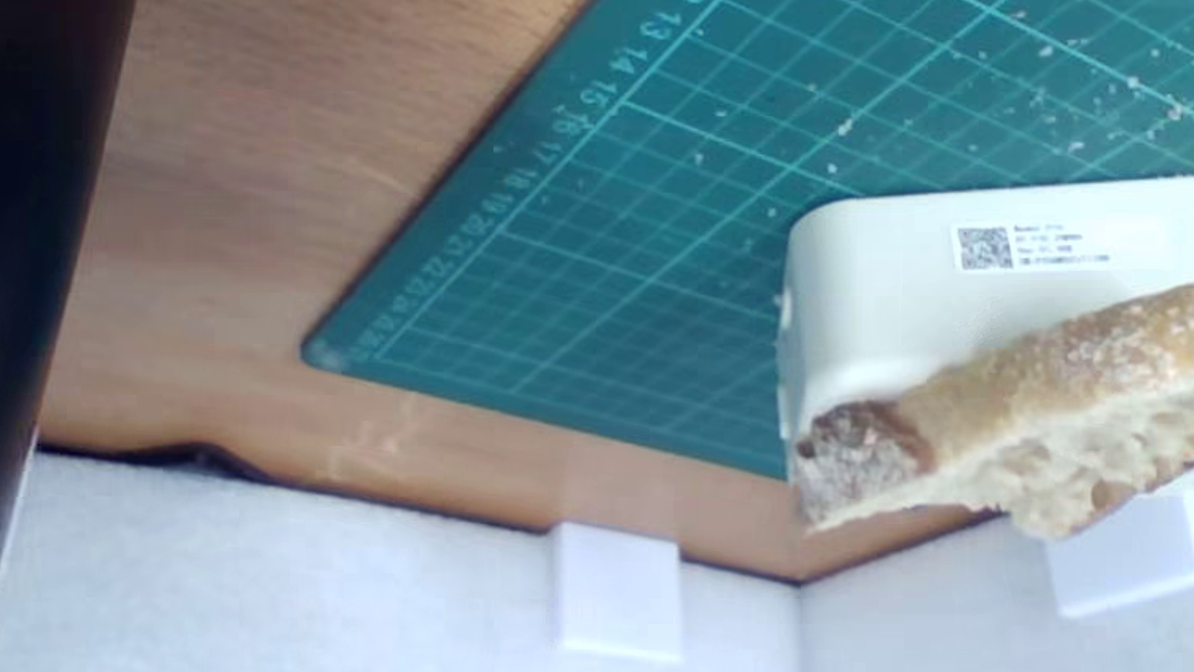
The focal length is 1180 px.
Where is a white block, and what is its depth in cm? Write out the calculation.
Pixel: (612, 566)
Edge pixels: (608, 653), (623, 533)
Apparent span = √((623 − 608)² + (653 − 533)²) = 121 px
Actual span ≈ 6.4 cm
Depth = focal length × actual span ÷ apparent span = 1180 × 6.4 ÷ 121 = 62.4 cm
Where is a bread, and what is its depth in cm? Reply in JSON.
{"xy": [944, 449], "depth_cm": 31.0}
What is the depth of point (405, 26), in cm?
29.4
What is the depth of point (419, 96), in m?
0.317
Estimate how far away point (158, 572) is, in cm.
52.5
